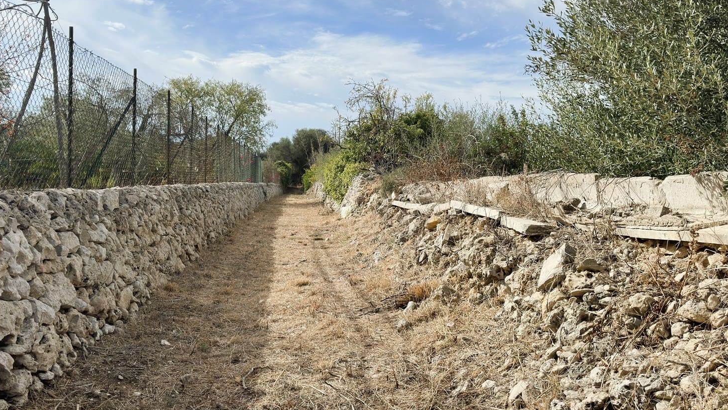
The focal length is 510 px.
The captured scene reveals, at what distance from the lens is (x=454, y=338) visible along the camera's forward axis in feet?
15.5

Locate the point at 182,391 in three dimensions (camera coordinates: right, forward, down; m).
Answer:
(-1.45, 4.12, 1.48)

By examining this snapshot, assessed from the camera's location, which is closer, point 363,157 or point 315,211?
point 363,157

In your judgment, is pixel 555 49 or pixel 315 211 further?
pixel 315 211

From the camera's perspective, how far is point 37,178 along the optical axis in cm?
507

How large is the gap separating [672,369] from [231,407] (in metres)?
2.96

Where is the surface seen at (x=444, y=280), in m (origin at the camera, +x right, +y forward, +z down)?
(0.95, 6.05, 0.88)

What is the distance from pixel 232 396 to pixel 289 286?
129 inches

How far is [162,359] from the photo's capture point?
4.73 meters

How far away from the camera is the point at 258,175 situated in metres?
27.7

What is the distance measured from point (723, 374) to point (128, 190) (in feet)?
21.5

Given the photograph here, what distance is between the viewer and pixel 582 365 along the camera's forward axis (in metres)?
3.49

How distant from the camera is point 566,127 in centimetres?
676

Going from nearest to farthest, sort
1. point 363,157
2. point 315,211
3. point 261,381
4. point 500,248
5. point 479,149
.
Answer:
point 261,381 < point 500,248 < point 479,149 < point 363,157 < point 315,211

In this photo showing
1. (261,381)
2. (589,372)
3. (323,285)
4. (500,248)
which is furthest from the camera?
(323,285)

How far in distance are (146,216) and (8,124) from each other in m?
2.52

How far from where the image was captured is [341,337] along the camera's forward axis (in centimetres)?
524

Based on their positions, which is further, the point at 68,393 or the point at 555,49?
the point at 555,49

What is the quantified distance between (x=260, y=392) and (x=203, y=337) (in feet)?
5.13

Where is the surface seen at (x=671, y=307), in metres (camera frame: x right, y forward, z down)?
(2.07, 3.47, 0.69)

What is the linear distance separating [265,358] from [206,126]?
30.2 ft

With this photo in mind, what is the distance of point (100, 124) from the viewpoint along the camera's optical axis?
6.92 metres

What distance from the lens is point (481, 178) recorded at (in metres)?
8.32
